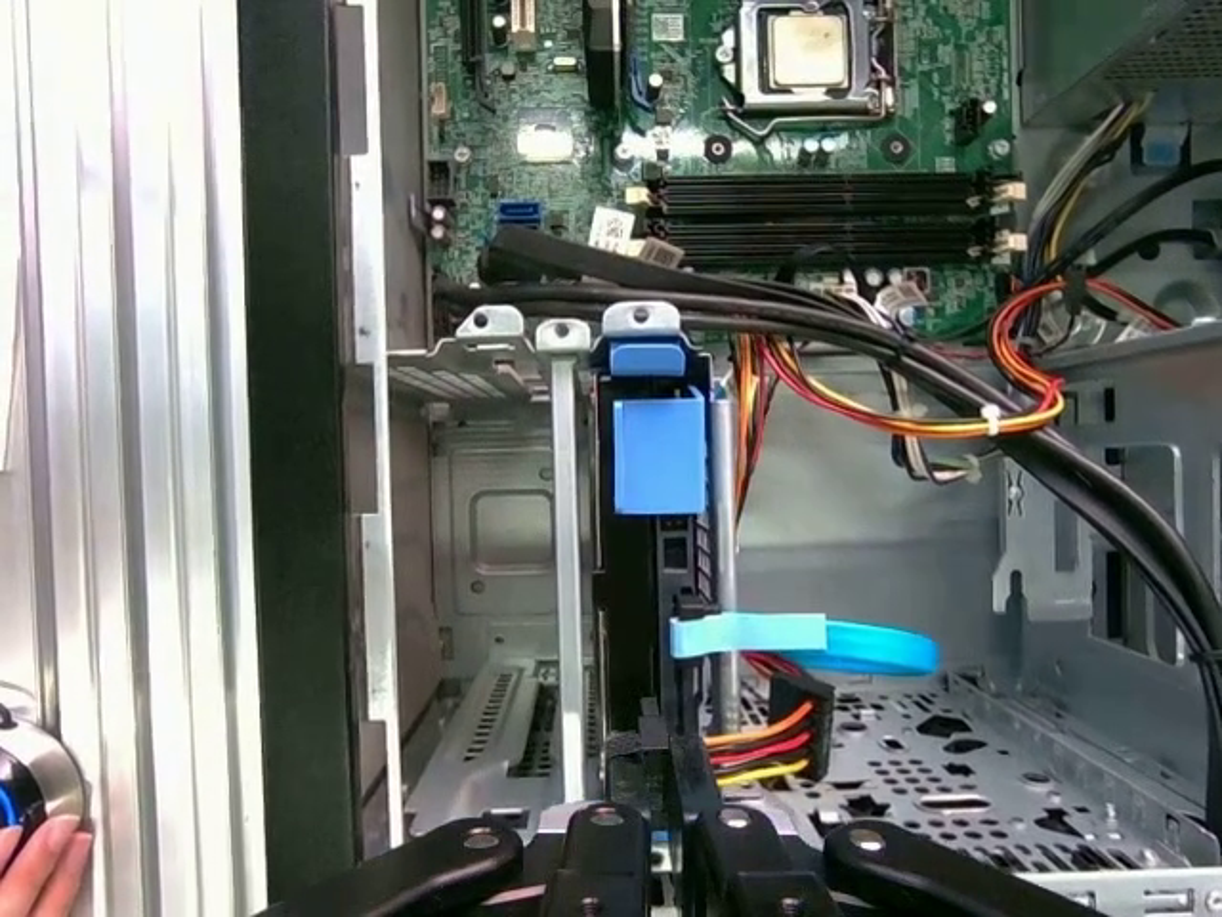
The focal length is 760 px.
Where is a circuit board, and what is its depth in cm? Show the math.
Location: (516, 125)
Endpoints: (430, 139), (1009, 139)
Span in the image = 1009 - 430 = 579 px
Physical span: about 24.1 cm
Depth = focal length * physical span / span in the image = 760 * 24.1 / 579 = 31.6 cm
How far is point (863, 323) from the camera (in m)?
0.252
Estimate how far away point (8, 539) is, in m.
0.323
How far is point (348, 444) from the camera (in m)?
0.157
